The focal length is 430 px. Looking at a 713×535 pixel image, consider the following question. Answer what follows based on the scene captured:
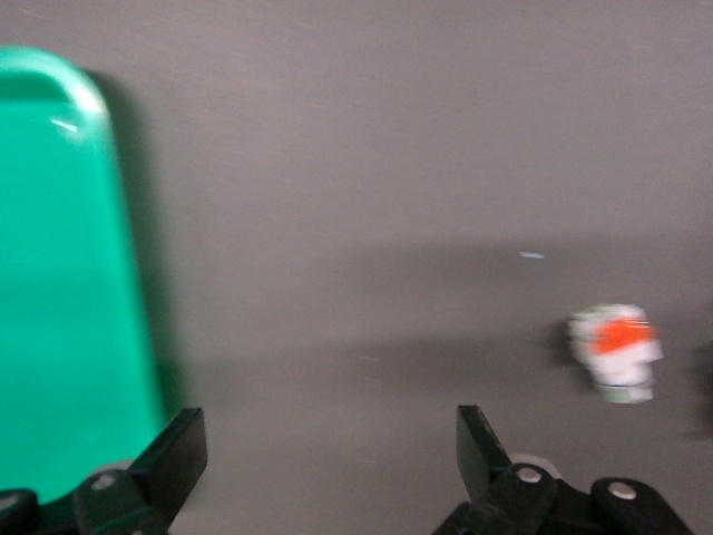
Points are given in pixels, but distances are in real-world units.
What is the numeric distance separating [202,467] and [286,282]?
16.4cm

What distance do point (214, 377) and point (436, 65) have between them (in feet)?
0.863

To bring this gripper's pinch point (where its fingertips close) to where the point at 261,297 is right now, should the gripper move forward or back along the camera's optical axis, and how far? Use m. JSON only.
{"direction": "forward", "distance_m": 0.139}

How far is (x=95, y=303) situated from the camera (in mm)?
303

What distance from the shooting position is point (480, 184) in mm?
284

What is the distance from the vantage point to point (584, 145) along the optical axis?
0.913 ft

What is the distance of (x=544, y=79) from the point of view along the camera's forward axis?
0.269m

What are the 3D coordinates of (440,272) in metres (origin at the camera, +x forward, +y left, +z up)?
(0.299, -0.056, 0.000)

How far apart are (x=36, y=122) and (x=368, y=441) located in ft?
1.038

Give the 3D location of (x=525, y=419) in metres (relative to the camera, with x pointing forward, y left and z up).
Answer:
(0.326, -0.126, -0.112)

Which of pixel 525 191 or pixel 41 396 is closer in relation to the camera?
pixel 525 191

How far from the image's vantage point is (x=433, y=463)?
1.101 feet

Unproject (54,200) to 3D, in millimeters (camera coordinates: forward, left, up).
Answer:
(285, 204, 48)

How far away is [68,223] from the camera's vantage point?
289 mm

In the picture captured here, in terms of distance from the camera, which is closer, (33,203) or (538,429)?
(33,203)

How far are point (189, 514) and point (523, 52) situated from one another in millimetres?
418

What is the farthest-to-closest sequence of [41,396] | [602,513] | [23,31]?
[41,396], [23,31], [602,513]

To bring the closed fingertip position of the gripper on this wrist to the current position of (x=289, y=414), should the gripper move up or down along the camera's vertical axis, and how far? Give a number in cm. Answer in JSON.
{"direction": "down", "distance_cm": 4.5}

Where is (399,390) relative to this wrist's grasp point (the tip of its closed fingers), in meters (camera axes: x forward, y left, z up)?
(0.156, -0.040, -0.026)

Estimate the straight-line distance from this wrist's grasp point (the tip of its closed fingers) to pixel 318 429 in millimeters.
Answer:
176

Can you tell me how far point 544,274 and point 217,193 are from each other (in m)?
0.229

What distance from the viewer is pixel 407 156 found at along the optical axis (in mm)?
280

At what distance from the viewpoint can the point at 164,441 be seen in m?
0.125

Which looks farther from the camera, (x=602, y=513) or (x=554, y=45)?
(x=554, y=45)

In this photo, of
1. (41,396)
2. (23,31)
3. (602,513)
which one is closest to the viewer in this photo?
(602,513)

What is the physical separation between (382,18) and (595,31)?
5.15 inches

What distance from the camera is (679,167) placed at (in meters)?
0.281
